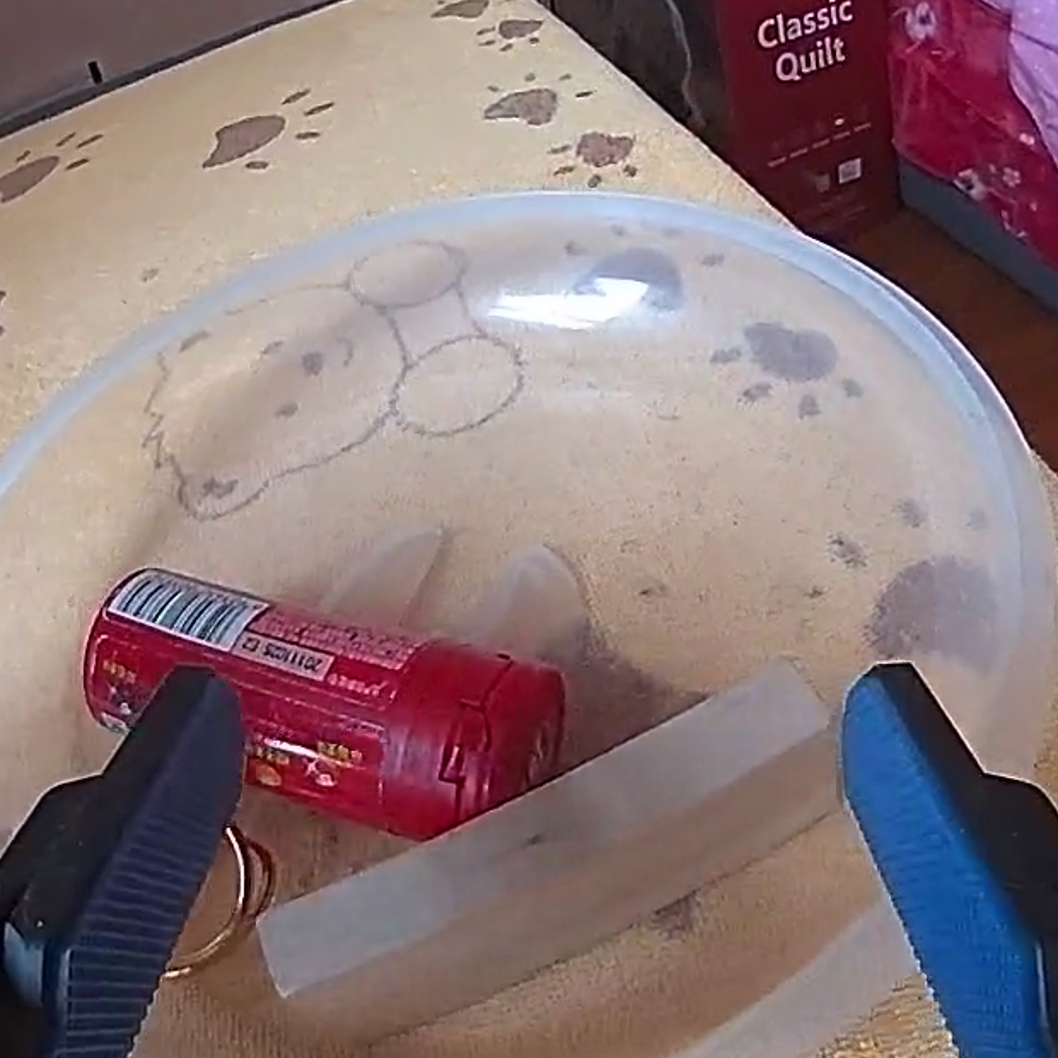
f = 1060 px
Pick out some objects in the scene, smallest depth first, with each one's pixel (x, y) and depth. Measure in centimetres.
1. red cylindrical container: [412, 736]; 15.6 cm
2. gold ring: [253, 864]; 17.2 cm

